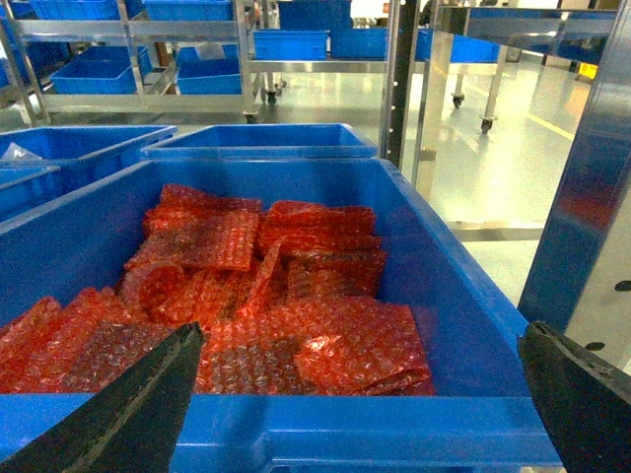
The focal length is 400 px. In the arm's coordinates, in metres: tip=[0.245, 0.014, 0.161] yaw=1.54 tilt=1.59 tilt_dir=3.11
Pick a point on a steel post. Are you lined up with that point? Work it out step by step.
Steel post: pixel (591, 198)
Going straight down, the gripper lands at: (349, 451)
Error right in the picture ≈ 0.136 m
Error up in the picture ≈ 0.126 m
Picture right, in the arm's axes = (cos(yaw), sin(yaw)) = (cos(1.54), sin(1.54)) = (0.031, 1.000)
Picture up, in the arm's axes = (-sin(yaw), cos(yaw)) = (-1.000, 0.031)
Move = error right × picture right + error up × picture up = 0.136 × (0.031, 1.000) + 0.126 × (-1.000, 0.031) = (-0.122, 0.140) m
Goal = tip + move = (0.245, 0.014) + (-0.122, 0.140) = (0.123, 0.154) m
Distance to move = √((-0.122)² + 0.140²) = 0.186 m
Lined up (within 0.02 m)? 0.186 ≥ 0.02, so no
